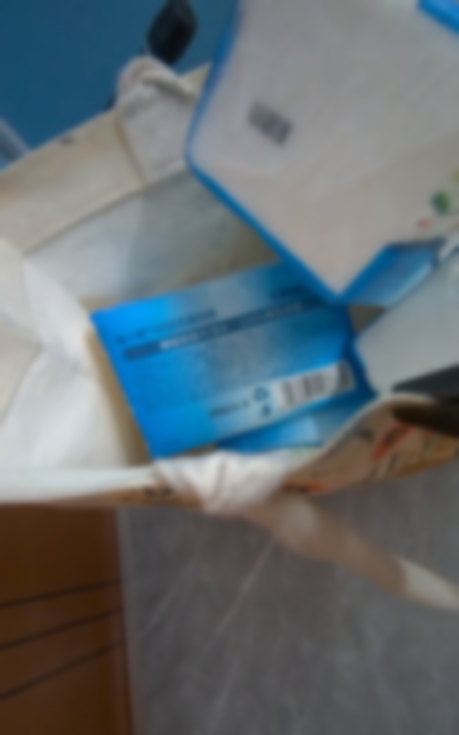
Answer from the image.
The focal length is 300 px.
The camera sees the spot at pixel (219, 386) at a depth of 177 millimeters.
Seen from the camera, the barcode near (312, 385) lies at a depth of 185 millimeters.
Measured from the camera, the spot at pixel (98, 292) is 200 millimeters away.
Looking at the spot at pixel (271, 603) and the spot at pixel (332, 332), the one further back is the spot at pixel (271, 603).
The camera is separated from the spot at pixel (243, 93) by 119 millimeters.
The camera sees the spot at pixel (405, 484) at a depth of 331 millimeters.
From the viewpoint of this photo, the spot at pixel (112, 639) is 361 millimeters away.
